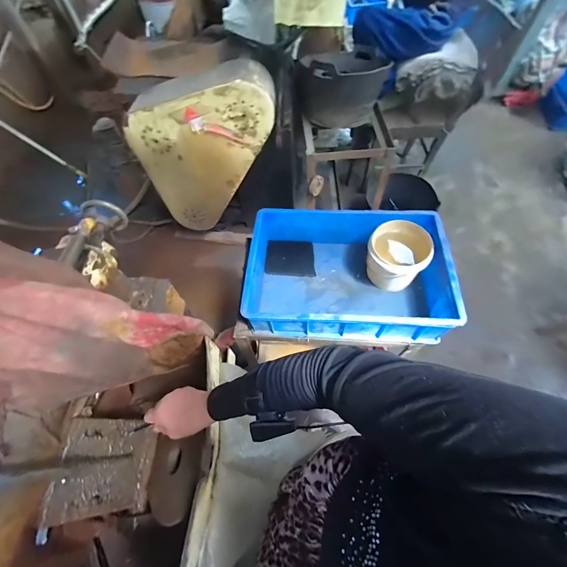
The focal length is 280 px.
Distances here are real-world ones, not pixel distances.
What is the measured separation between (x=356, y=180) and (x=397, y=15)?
2.579ft

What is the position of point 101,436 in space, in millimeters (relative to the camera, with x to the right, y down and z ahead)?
(-343, 289, 520)

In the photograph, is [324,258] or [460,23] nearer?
[324,258]

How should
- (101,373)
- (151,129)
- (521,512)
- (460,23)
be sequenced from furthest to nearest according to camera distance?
1. (460,23)
2. (151,129)
3. (101,373)
4. (521,512)

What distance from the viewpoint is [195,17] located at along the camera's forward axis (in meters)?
1.310

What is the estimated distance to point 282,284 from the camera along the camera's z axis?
869 millimetres

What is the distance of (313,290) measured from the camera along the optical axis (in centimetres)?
85.3

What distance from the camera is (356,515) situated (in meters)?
0.231

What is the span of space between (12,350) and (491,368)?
5.500 feet

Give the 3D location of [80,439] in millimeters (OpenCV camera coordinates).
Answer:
(-358, 276, 488)

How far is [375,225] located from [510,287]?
1.162m

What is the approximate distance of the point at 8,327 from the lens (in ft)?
1.397

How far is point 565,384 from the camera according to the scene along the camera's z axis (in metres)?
1.378

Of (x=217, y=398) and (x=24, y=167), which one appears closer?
(x=217, y=398)

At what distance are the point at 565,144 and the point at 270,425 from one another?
108.94 inches

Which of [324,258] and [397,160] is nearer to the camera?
[324,258]

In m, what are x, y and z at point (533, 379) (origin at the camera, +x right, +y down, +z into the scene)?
(1.236, 0.473, 1.365)

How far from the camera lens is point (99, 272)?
648 mm

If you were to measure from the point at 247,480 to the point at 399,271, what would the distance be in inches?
23.02

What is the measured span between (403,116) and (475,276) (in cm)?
97.8

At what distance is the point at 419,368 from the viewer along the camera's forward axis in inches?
9.76

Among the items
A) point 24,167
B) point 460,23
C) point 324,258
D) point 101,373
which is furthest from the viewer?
point 24,167

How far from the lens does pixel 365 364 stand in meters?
0.291
